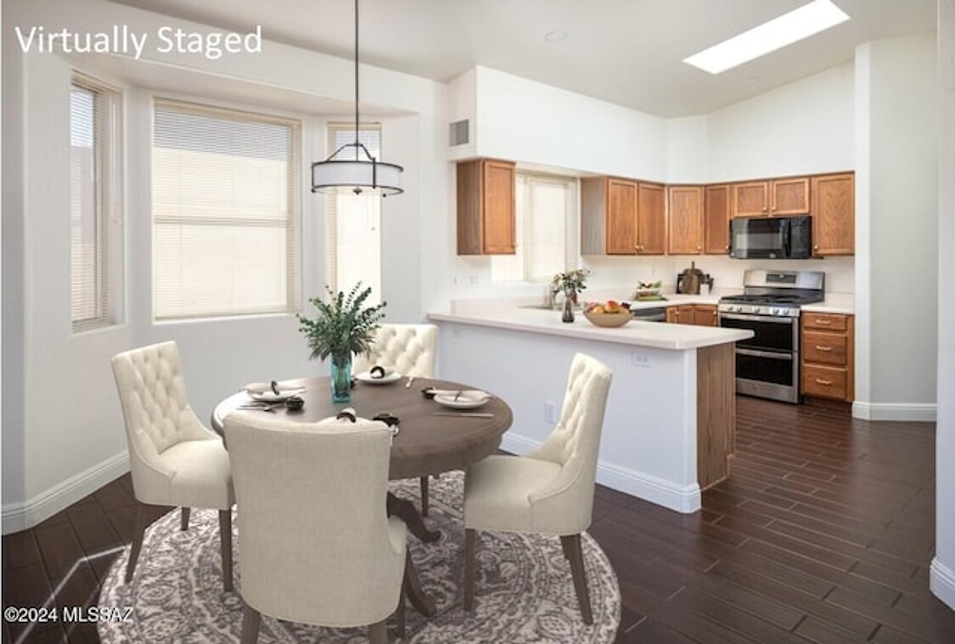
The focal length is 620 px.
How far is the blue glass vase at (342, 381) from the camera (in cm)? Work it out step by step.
Edges: (340, 354), (341, 403)
True span ≈ 21.5 cm
Span in pixels = √((341 - 340)² + (403 - 354)²) = 49 px
Distance = focal length · true span / span in pixels = 620 · 21.5 / 49 = 272.0 cm
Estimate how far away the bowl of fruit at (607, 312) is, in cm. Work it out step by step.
Edges: (583, 313), (632, 313)
True span ≈ 29.4 cm
Span in pixels = 632 - 583 = 49 px
Distance = focal length · true span / span in pixels = 620 · 29.4 / 49 = 372.0 cm
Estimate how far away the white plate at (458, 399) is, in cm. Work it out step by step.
Edges: (433, 398), (490, 398)
True span ≈ 24.3 cm
Span in pixels = 490 - 433 = 57 px
Distance = focal length · true span / span in pixels = 620 · 24.3 / 57 = 264.3 cm
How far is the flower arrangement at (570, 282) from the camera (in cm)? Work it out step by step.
Edges: (551, 282), (587, 282)
True span ≈ 25.3 cm
Span in pixels = 587 - 551 = 36 px
Distance = focal length · true span / span in pixels = 620 · 25.3 / 36 = 435.7 cm
